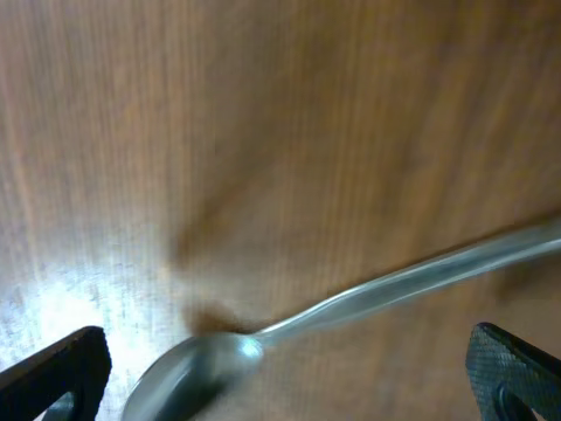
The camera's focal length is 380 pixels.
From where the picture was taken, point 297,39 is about 3 inches away.
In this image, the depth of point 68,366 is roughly 3 inches.
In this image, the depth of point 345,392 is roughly 5 inches.
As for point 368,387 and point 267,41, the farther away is point 368,387.
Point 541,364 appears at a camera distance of 3 inches.
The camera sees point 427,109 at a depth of 3 inches.
